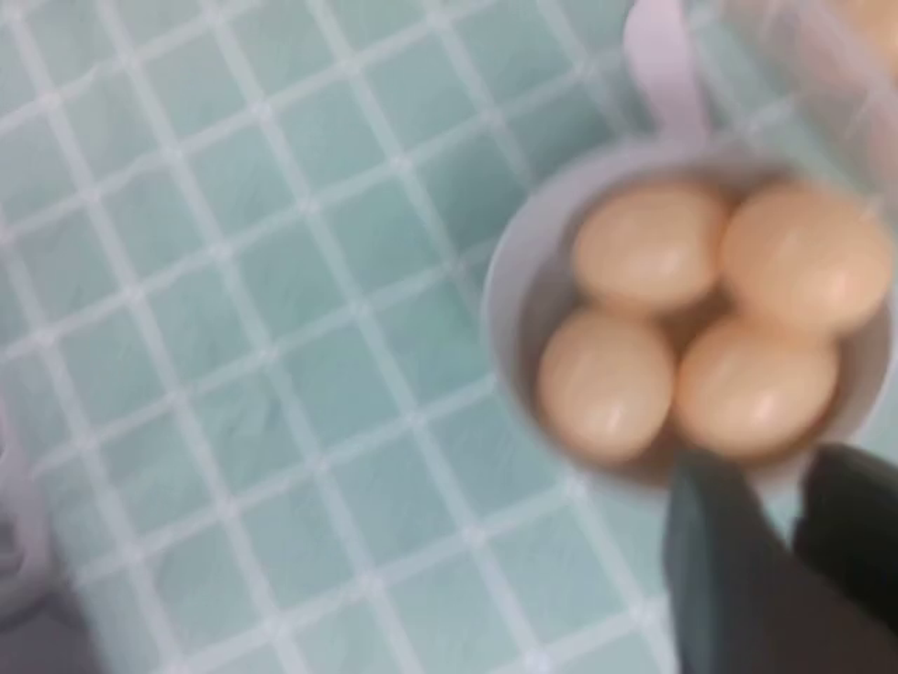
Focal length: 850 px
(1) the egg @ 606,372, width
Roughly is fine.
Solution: 4 cm
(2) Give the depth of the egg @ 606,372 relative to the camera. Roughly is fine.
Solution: 26 cm
